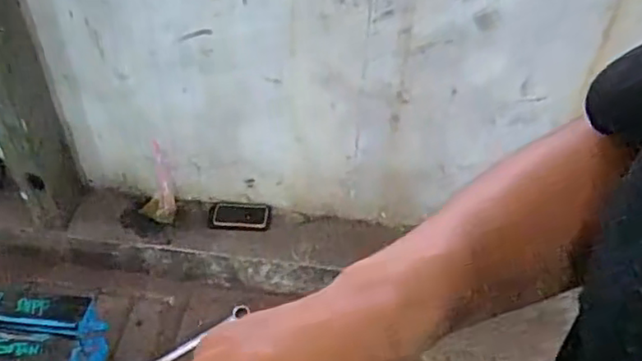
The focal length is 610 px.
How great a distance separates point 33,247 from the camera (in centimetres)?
170.3

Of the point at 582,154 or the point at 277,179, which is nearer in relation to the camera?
the point at 582,154

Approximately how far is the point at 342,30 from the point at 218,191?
60.4cm

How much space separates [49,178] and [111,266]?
0.302m

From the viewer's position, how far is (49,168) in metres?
1.587

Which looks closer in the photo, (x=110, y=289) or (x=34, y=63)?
(x=34, y=63)

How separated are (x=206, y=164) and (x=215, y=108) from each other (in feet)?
0.585

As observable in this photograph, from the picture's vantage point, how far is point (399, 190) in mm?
1648

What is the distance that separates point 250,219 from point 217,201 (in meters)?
0.113

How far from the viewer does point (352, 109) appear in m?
1.503

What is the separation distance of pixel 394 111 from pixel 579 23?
0.411 m

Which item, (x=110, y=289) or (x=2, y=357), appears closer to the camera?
(x=2, y=357)

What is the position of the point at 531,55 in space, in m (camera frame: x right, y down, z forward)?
(0.427, -0.254, 1.350)

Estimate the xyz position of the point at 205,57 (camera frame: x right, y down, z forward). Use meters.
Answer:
(-0.280, -0.295, 1.472)

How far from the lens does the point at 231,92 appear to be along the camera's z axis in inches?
59.54

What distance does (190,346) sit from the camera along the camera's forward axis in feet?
5.213

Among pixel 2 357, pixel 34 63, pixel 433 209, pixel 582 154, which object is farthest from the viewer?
pixel 433 209

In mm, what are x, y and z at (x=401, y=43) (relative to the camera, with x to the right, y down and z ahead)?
(161, -278, 1315)

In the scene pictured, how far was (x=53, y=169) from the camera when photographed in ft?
5.235

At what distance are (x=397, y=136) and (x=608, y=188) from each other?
1.105 m

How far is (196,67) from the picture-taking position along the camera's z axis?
59.11 inches

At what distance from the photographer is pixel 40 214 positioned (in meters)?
1.652

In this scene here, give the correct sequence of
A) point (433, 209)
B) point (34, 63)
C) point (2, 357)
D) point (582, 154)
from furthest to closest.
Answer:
1. point (433, 209)
2. point (34, 63)
3. point (2, 357)
4. point (582, 154)
